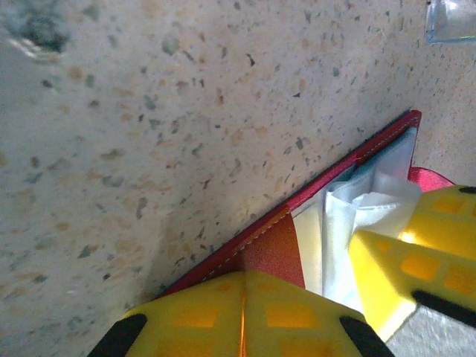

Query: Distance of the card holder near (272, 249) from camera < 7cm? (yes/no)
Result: no
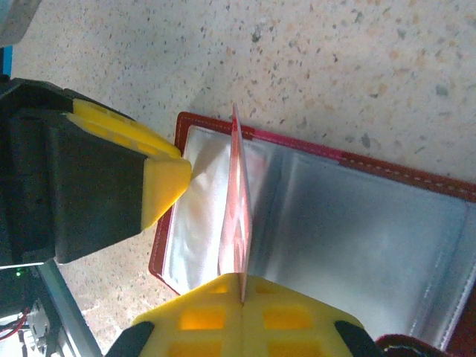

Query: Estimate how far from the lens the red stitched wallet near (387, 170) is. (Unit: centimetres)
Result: about 9.9cm
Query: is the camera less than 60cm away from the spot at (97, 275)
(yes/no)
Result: yes
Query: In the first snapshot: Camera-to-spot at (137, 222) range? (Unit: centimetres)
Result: about 6.4cm
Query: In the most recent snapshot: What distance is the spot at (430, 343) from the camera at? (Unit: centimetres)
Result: about 8.7cm
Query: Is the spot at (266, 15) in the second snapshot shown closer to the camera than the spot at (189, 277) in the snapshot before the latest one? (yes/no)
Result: no
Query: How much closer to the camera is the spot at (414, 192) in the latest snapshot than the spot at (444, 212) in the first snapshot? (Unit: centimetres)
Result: 2.4cm
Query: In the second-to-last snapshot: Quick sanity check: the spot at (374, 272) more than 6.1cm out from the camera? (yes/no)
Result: yes
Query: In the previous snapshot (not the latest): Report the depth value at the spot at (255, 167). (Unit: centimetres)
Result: about 8.4cm
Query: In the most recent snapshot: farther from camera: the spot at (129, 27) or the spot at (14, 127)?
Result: the spot at (129, 27)
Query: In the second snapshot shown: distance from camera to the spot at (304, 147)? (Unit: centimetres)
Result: about 12.0cm
